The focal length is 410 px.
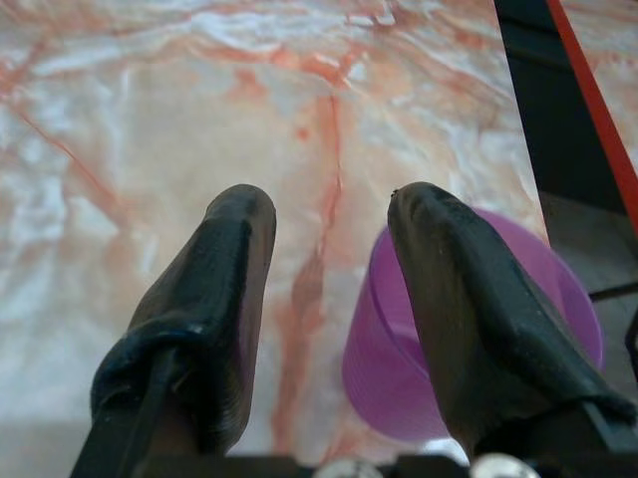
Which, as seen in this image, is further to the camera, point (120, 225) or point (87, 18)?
point (87, 18)

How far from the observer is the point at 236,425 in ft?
0.23

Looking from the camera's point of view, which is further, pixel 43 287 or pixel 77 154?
pixel 77 154

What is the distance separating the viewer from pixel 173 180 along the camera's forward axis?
24.0cm

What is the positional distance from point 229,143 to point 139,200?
74mm

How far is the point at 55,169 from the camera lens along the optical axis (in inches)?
9.05

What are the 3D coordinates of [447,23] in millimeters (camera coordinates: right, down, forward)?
(156, -258, 486)

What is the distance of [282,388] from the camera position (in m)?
0.17

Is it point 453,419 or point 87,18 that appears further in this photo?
point 87,18

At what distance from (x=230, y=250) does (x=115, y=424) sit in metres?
0.03

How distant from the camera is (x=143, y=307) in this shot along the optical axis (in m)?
0.06

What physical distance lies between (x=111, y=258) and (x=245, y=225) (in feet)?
0.51

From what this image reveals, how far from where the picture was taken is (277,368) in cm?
18.0

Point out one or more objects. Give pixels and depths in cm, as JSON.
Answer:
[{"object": "cup", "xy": [385, 338], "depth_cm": 10.6}]

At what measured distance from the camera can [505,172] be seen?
0.31 m

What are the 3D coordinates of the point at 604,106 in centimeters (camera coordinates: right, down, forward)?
(28.0, -12.7, 39.1)

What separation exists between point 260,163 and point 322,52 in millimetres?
175

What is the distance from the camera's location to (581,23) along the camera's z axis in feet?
1.76
